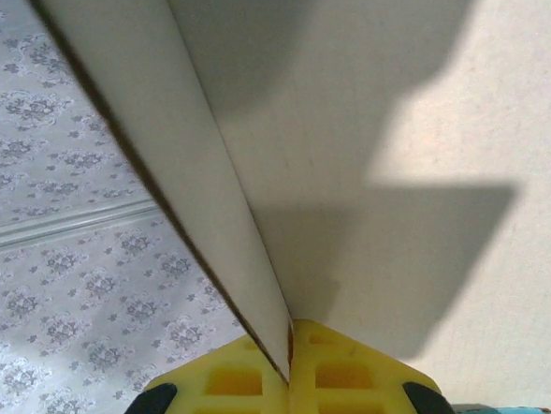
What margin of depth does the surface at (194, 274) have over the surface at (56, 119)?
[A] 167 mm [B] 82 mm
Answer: A
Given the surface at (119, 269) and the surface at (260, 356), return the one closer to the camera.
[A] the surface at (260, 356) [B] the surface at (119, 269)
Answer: A
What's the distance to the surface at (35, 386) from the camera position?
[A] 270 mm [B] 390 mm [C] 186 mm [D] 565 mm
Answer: D
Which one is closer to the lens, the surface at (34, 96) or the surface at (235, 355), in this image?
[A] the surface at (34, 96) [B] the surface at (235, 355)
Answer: B
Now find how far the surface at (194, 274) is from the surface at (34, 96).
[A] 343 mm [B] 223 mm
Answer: A
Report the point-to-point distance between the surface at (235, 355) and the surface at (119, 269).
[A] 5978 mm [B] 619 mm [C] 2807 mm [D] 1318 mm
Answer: B
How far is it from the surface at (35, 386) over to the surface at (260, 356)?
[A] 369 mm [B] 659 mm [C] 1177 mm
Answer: B
